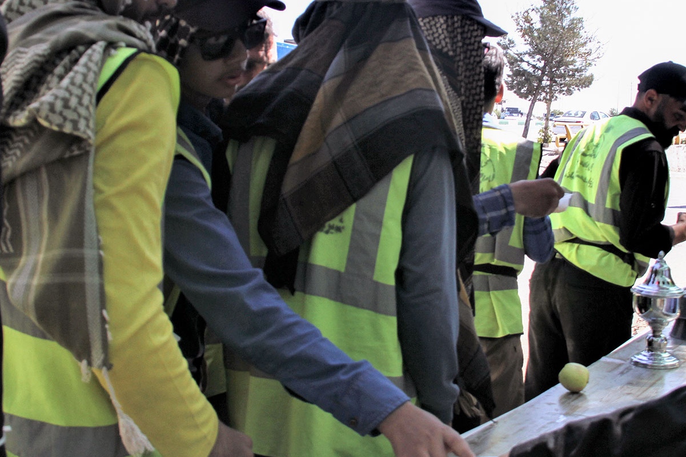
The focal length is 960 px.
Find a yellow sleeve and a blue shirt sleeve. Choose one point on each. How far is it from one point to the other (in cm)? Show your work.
Yellow sleeve: at (140, 264), depth ≈ 117.3 cm
Blue shirt sleeve: at (261, 311), depth ≈ 139.2 cm
Offset across the image ≈ 15.1 cm
Depth offset = 139.2 - 117.3 = 21.9 cm
Straight-line distance = sqrt(offset across the image^2 + depth offset^2) = sqrt(15.1^2 + 21.9^2) = 26.6 cm
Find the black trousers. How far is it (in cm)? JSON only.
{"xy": [571, 321], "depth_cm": 334.4}
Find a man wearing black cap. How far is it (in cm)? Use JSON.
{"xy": [225, 263], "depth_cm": 137.8}
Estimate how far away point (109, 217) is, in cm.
115.7
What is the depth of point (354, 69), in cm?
167.0
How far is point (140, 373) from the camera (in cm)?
118.6
